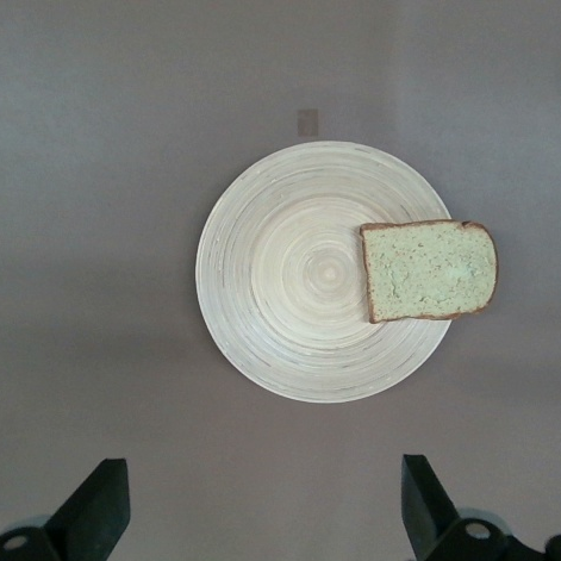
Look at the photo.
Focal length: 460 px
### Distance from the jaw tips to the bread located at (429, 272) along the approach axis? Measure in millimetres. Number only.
351

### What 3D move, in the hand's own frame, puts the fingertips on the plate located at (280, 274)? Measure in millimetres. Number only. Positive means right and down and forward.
-10, -48, 393

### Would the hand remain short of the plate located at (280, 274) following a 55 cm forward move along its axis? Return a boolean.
false

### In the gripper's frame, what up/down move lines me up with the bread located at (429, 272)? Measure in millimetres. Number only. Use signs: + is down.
-52

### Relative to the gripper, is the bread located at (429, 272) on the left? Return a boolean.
false

